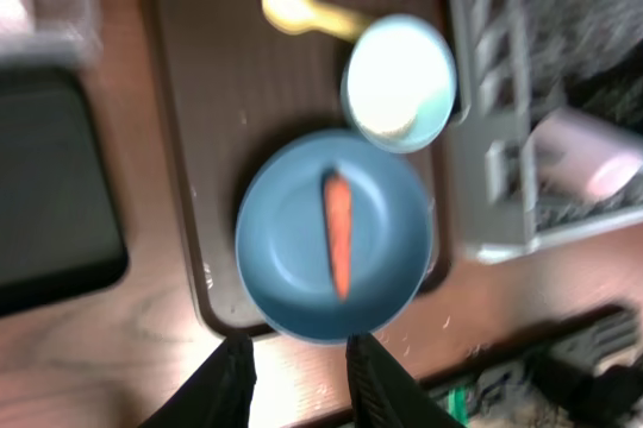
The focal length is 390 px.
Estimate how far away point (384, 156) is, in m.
0.382
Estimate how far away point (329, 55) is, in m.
0.399
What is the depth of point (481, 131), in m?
0.408
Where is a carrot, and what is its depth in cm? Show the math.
Position in the image: (337, 196)
Edge pixels: (337, 174), (337, 294)
Size in pixels = 294 − 174 = 120 px
Physical size ≈ 12.6 cm
Depth = focal length × physical size ÷ size in pixels = 390 × 12.6 ÷ 120 = 41.0 cm
